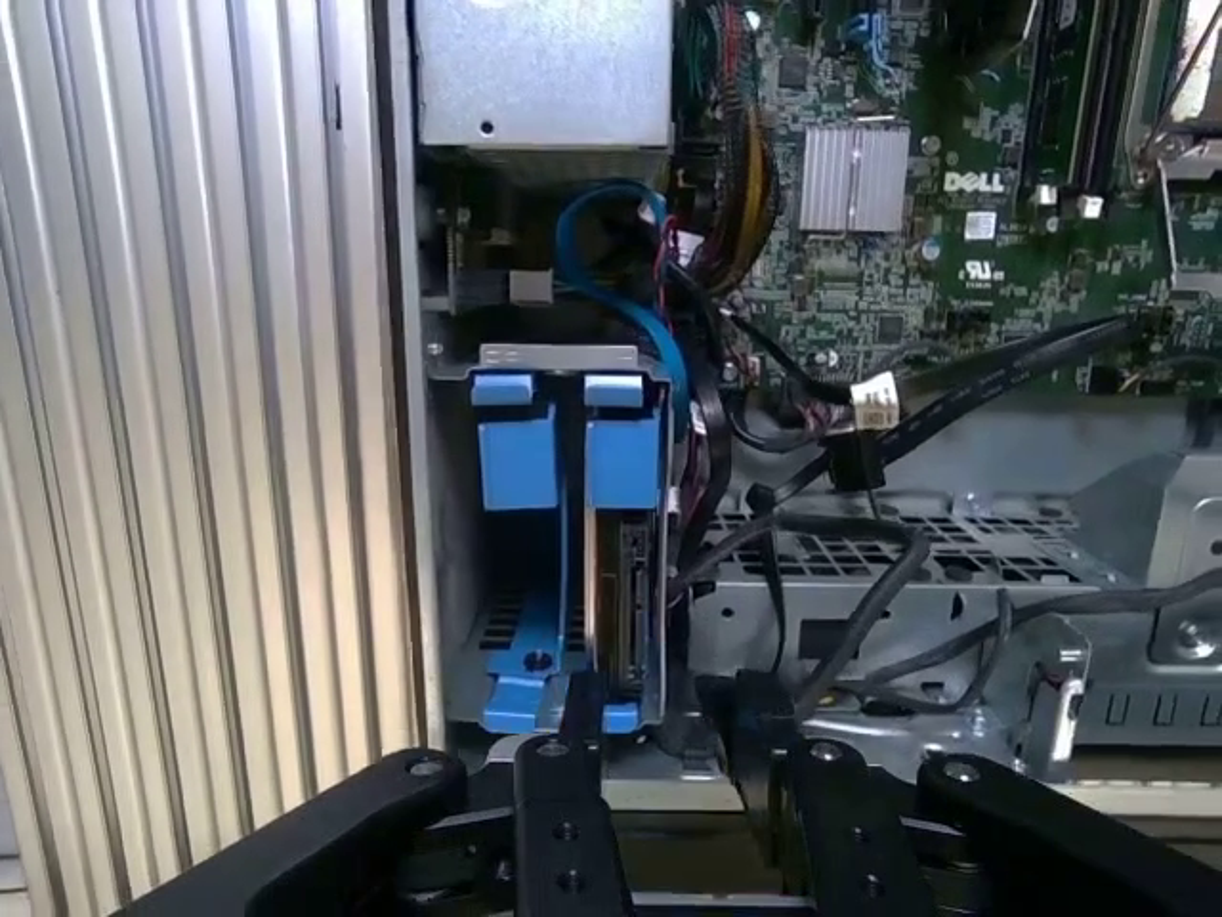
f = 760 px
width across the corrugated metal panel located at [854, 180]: 4.3 centimeters
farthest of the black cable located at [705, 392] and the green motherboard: the green motherboard
